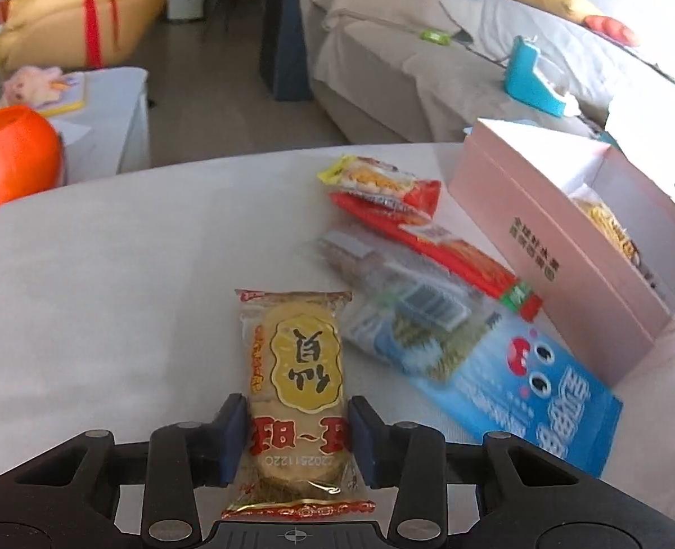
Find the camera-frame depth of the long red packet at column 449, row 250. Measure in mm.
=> 232 mm
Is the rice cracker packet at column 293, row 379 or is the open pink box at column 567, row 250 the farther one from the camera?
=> the open pink box
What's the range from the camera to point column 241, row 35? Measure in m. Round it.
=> 2.71 m
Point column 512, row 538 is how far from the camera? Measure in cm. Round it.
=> 6 cm
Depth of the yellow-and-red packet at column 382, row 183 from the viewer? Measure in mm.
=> 272 mm
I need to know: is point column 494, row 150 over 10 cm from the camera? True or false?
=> true
